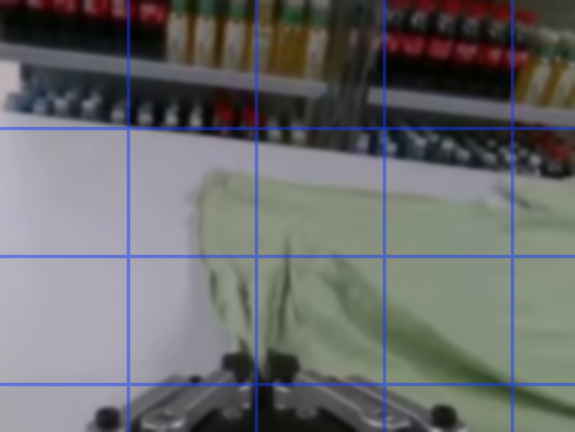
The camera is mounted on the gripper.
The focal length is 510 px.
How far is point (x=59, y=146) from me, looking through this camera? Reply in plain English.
It's roughly 486 millimetres from the lens.
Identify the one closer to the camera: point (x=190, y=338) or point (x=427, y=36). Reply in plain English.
point (x=190, y=338)
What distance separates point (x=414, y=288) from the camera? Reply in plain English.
The camera is 338 millimetres from point (x=414, y=288).
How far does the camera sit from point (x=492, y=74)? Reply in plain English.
Close to 1433 millimetres.
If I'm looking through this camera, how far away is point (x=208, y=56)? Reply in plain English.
It's 1283 millimetres away.
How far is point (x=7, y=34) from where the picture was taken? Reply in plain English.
About 1176 millimetres.
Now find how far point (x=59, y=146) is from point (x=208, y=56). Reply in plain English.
About 864 millimetres apart.
